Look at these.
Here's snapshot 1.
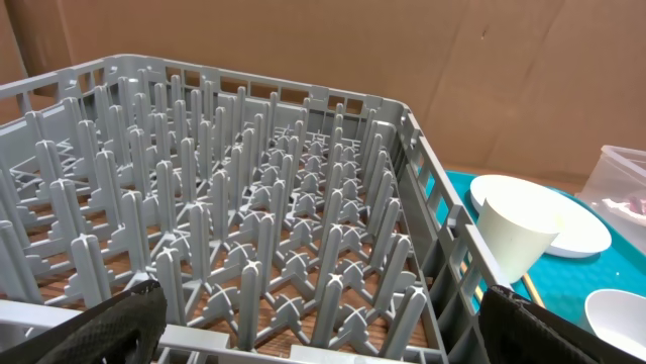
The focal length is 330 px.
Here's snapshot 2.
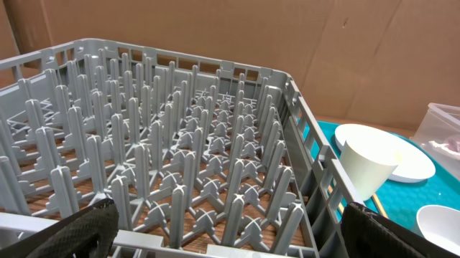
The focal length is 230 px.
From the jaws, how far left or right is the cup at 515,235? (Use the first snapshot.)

Best guess: 7.1 inches to the right.

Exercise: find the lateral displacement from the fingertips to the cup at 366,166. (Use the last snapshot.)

It comes to 7.1 inches to the right.

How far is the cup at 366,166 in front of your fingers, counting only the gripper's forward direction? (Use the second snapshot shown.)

Looks like 7.3 inches.

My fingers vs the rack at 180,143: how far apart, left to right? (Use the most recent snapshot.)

3.3 inches to the left, roughly.

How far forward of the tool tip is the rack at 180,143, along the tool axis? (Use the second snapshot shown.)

About 10.7 inches along the axis.

